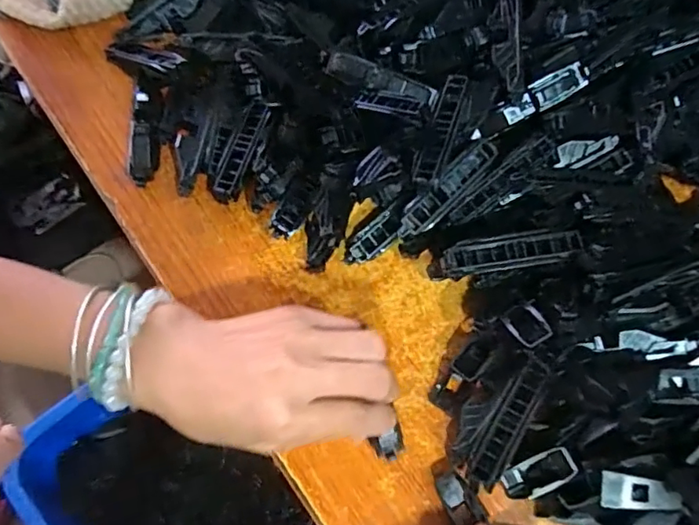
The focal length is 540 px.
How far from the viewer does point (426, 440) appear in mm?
311

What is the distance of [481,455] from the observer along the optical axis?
28.9cm

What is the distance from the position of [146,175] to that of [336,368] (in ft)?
0.626

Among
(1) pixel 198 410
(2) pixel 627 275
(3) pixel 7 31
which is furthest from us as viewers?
(3) pixel 7 31

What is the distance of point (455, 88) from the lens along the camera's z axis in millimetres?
330

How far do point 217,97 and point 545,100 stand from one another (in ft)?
0.691

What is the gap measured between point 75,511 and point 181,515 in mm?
114

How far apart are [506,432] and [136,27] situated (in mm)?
355

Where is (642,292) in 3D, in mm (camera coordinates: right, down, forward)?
(169, 17, 311)

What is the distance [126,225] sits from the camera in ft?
1.135

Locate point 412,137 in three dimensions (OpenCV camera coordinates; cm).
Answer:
(3.8, -7.5, 32.5)

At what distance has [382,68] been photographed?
342 millimetres

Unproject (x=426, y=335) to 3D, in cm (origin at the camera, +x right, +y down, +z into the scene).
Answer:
(4.7, 4.5, 33.5)

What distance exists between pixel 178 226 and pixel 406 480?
0.677 feet

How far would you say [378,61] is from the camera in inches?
13.56

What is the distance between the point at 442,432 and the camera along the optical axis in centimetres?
31.4

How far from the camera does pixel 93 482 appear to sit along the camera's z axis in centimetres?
61.3

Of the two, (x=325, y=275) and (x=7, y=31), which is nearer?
(x=325, y=275)

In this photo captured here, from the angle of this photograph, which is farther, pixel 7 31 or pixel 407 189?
pixel 7 31

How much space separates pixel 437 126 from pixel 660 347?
0.179m

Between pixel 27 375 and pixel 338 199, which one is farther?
pixel 27 375

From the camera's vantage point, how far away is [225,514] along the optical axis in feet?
2.052

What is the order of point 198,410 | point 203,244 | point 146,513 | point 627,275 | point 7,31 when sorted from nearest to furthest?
point 198,410 < point 627,275 < point 203,244 < point 7,31 < point 146,513
